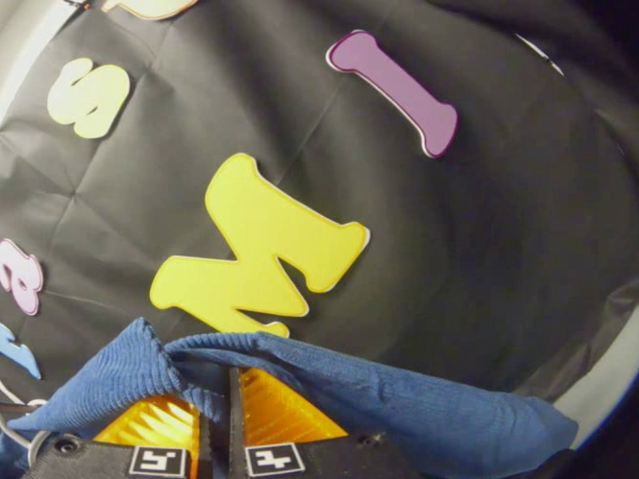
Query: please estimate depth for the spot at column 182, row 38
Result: 0.458 m.
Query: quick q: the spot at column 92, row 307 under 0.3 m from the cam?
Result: No.
